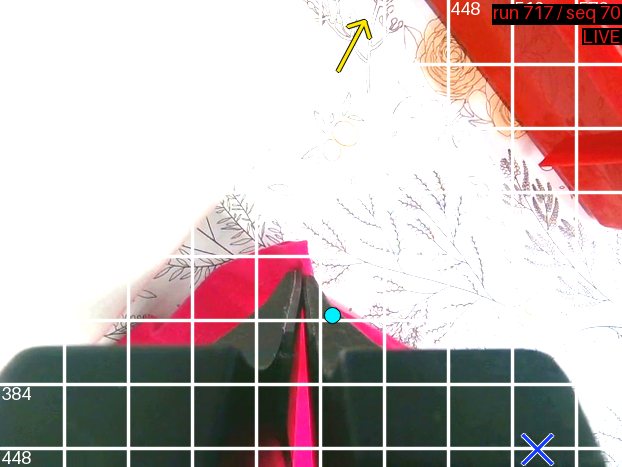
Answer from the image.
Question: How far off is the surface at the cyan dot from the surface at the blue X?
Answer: roughly 0.071 meters

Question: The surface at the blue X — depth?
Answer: roughly 0.029 meters

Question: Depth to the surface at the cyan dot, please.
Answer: roughly 0.099 meters

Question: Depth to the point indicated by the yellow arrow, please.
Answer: roughly 0.169 meters

